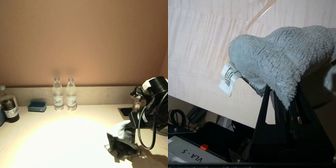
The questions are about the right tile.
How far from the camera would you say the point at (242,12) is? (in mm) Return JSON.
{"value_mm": 290}
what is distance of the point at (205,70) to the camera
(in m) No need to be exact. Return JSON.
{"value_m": 0.34}
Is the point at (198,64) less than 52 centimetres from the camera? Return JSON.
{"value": true}
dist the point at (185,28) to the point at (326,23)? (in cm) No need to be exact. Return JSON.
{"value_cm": 29}
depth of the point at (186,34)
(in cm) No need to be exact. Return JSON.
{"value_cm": 35}
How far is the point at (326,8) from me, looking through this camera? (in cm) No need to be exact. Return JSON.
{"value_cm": 23}
